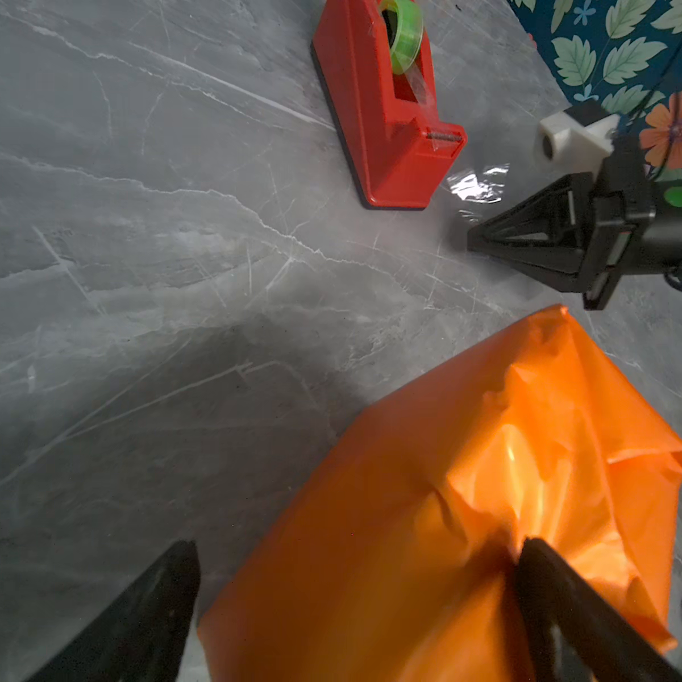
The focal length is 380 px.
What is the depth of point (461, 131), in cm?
25.2
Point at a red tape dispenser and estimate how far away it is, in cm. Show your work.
Pixel: (373, 50)
Opposite edges: (335, 118), (434, 82)
Size in the image = √((434 − 335)² + (118 − 82)²) = 105 px
Physical size ≈ 7.4 cm
Depth = focal length × physical size ÷ size in the image = 380 × 7.4 ÷ 105 = 26.8 cm
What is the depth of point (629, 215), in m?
0.22
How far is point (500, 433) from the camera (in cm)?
9.8
